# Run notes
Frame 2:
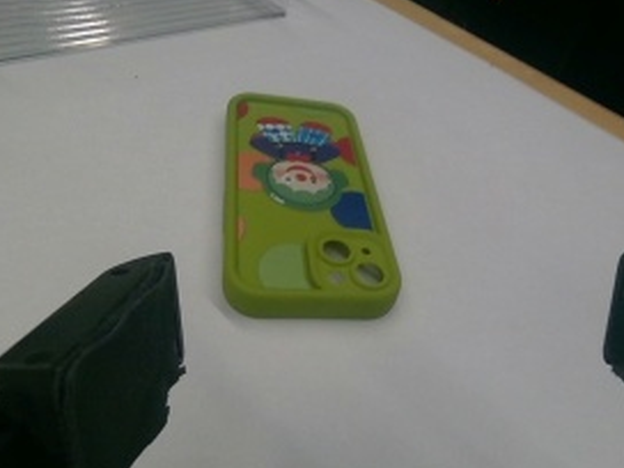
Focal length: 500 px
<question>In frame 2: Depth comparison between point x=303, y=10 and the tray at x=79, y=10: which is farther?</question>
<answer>Probably point x=303, y=10.</answer>
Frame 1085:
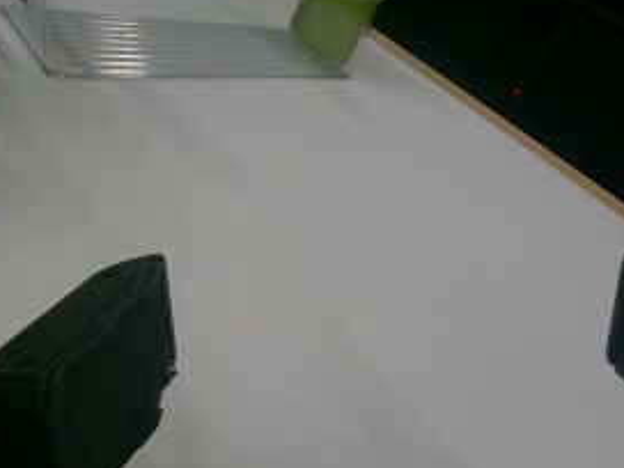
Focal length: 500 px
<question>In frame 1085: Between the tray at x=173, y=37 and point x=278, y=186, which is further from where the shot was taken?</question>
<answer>The tray at x=173, y=37, I'd say.</answer>
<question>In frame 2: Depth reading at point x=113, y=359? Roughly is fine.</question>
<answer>7 centimetres or so.</answer>
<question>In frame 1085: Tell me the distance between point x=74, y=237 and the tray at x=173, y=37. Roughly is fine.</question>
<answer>About 23 centimetres.</answer>
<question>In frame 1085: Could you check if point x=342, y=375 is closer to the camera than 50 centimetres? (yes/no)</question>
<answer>yes</answer>
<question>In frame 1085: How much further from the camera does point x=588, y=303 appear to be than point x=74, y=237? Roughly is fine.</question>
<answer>Around 8 centimetres, I think.</answer>
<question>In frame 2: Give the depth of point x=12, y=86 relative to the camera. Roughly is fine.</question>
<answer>That's 28 centimetres.</answer>
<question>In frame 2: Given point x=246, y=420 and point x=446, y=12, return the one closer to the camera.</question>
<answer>Point x=246, y=420 is closer to the camera.</answer>
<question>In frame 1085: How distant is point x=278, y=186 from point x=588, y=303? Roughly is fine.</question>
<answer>Roughly 20 centimetres.</answer>
